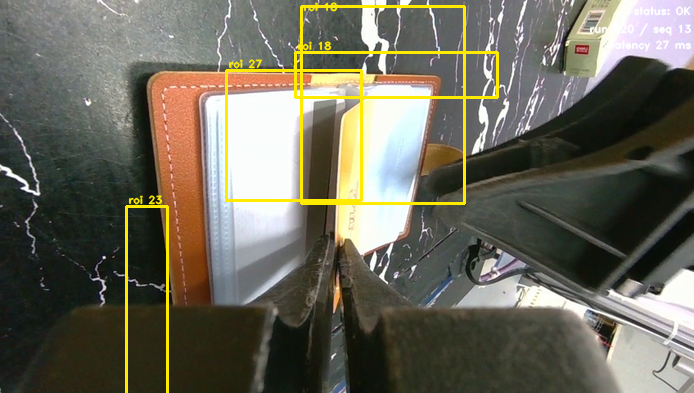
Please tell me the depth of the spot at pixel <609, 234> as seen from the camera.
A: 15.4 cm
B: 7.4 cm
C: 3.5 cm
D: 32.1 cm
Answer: A
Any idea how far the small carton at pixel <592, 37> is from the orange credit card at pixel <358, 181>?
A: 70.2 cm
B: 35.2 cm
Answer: B
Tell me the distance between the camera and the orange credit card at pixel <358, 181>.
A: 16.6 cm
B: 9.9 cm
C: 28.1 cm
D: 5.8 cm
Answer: A
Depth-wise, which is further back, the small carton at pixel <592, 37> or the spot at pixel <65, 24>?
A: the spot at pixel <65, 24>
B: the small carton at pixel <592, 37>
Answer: B
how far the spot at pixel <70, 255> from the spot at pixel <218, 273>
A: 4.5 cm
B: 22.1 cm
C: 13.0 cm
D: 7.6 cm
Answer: A
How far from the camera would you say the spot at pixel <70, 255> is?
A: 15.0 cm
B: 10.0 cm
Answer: B
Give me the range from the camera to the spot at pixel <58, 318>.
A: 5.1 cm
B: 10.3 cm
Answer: B
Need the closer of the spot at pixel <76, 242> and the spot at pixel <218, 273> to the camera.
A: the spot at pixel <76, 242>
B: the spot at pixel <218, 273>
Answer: A
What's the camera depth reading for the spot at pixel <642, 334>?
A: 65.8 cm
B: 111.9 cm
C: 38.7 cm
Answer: A
